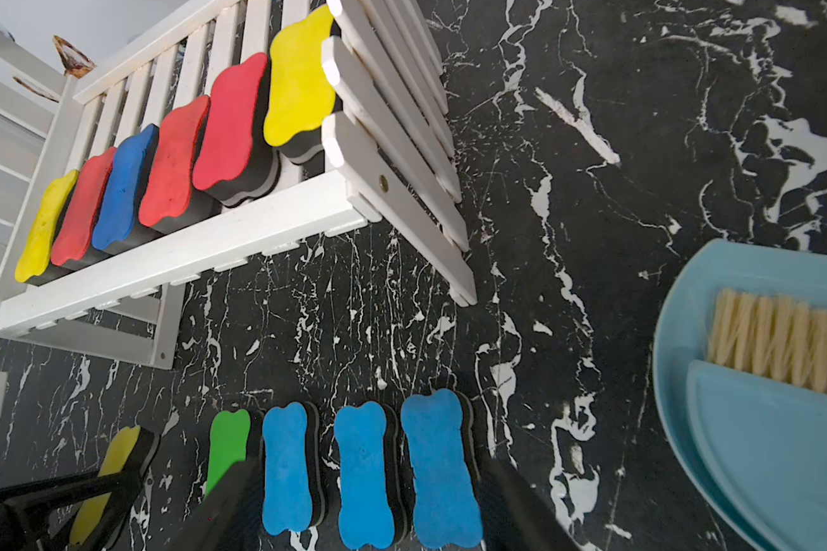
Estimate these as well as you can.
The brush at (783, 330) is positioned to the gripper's right.
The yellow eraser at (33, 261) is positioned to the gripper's left.
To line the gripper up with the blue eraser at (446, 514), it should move four centimetres to the right and thirteen centimetres down.
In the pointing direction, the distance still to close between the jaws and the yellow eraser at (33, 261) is seventeen centimetres.
